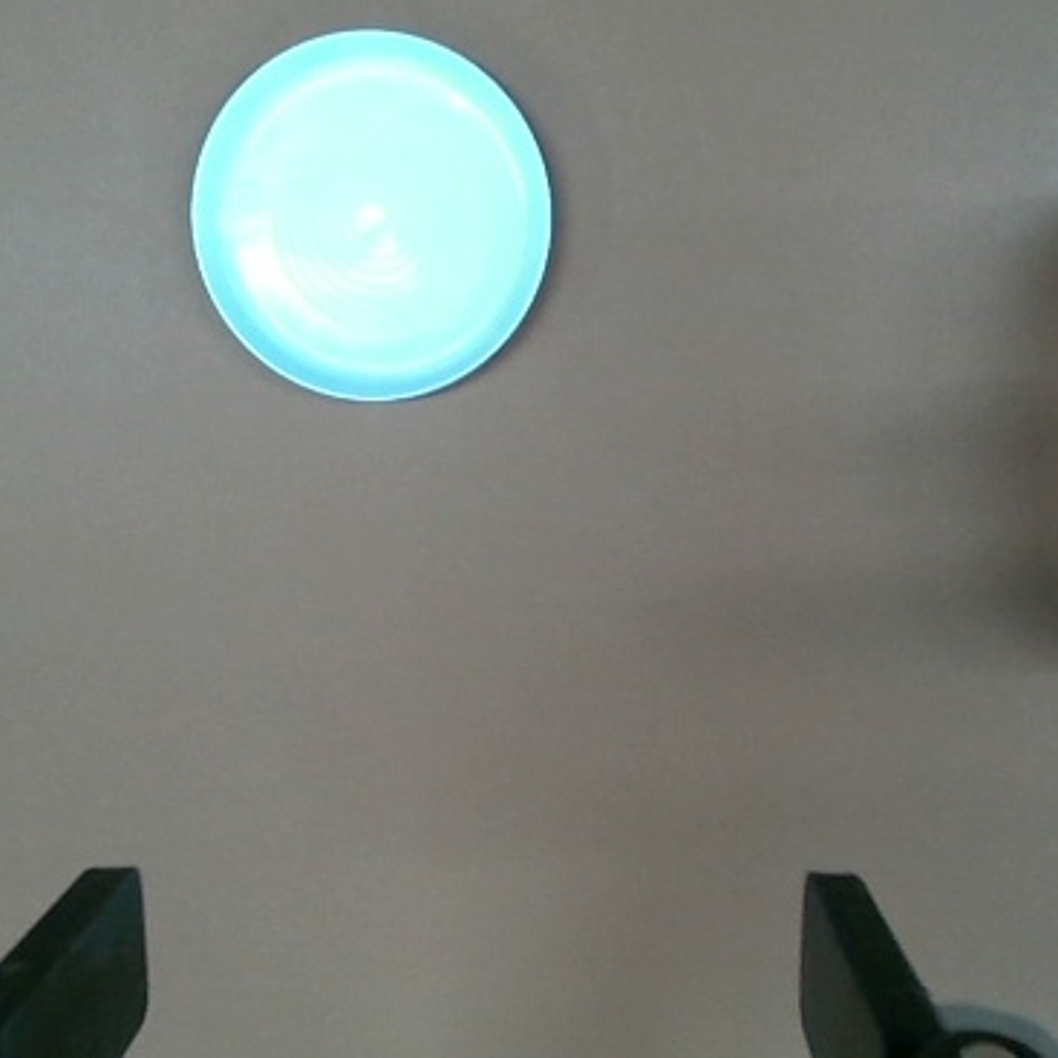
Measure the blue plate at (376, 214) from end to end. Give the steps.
Actual span ≈ 18.7 cm
Opposite edges: (371, 30), (371, 402)
Span in pixels = 402 − 30 = 372 px
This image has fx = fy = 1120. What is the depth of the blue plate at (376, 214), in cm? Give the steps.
Depth = focal length × actual span / span in pixels = 1120 × 18.7 / 372 = 56.3 cm
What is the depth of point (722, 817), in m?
0.637
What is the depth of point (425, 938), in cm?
65.2
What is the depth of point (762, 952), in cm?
65.0
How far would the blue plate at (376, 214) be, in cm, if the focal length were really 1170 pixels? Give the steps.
Depth = focal length × actual span / span in pixels = 1170 × 18.7 / 372 = 58.8 cm
